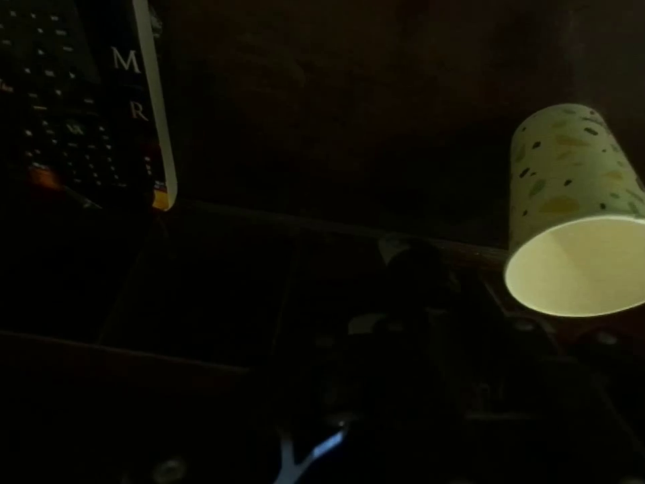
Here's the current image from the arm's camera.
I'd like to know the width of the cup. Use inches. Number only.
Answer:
3.3
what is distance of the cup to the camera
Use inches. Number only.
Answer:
11.5
